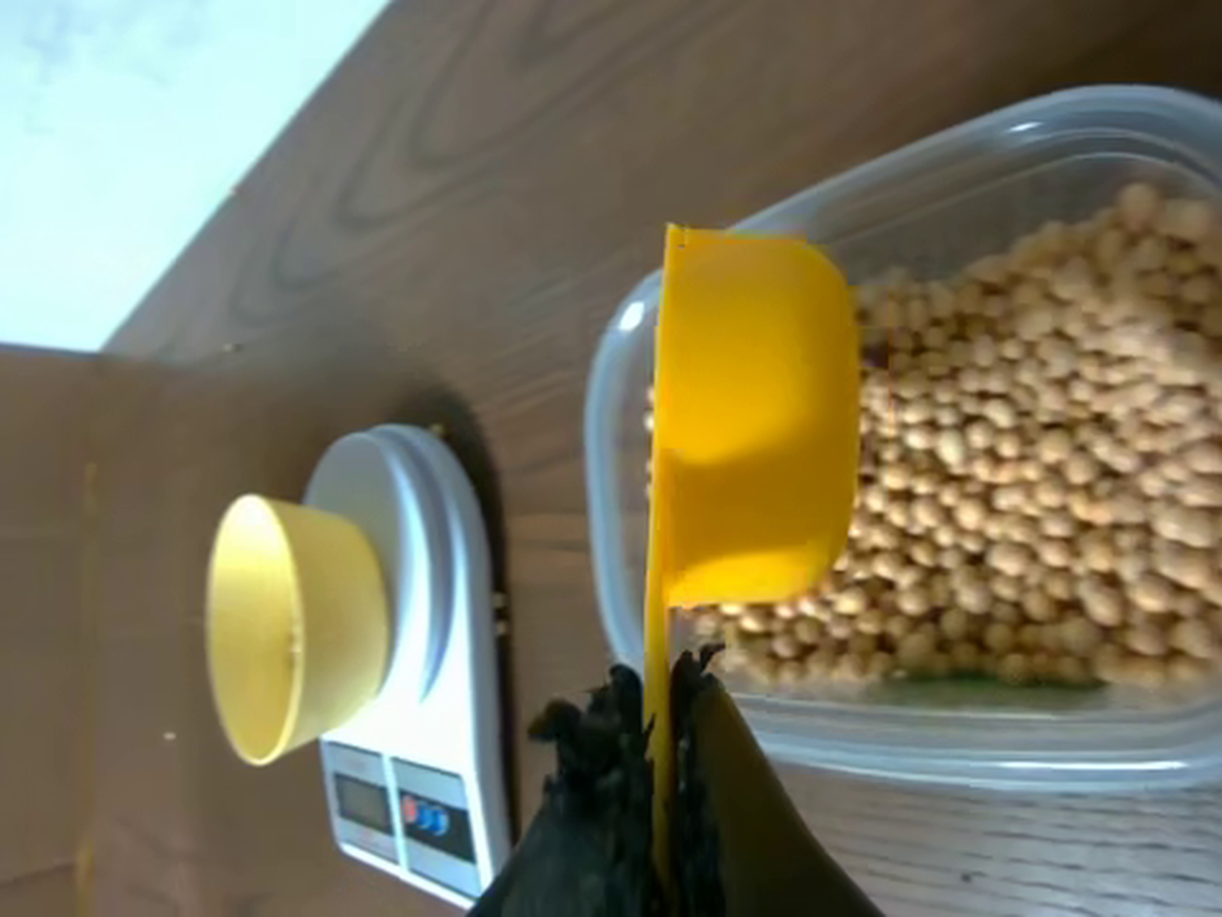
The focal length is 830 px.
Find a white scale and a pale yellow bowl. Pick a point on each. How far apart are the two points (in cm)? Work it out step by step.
White scale: at (416, 752), depth ≈ 37.9 cm
Pale yellow bowl: at (296, 701), depth ≈ 33.0 cm
Offset across the image ≈ 5.2 cm
Depth offset = 37.9 - 33.0 = 4.9 cm
Straight-line distance = sqrt(offset across the image^2 + depth offset^2) = sqrt(5.2^2 + 4.9^2) = 7.1 cm
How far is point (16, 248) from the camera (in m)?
0.74
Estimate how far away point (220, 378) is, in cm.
67.7
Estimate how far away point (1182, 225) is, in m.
0.14
